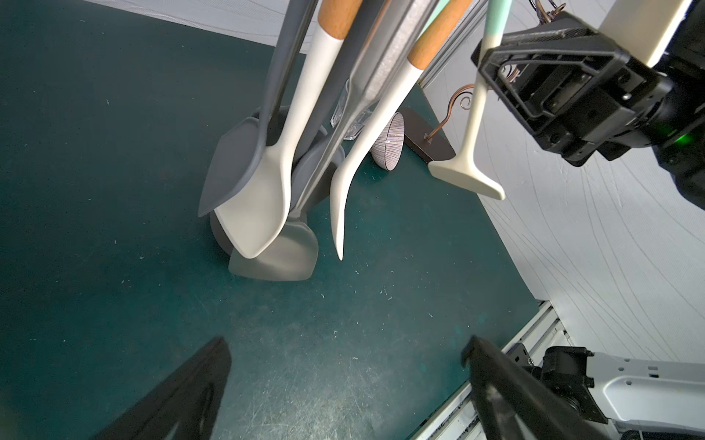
The axial distance from the jaws to the wooden handle at 339,19 is 7 centimeters.
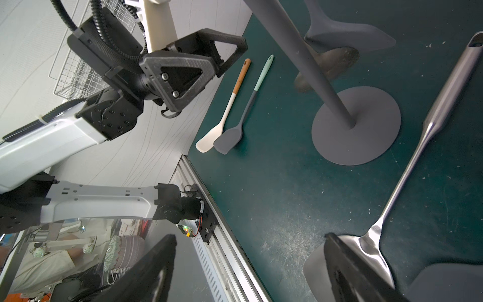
The axial distance from the jaws to the spatula at 230,137 is 42 centimeters.
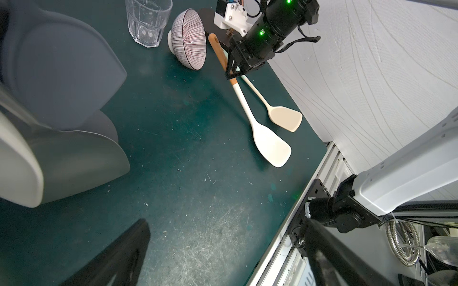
The axial distance from the jaws to the striped bowl at 186,34 is 32 centimeters.
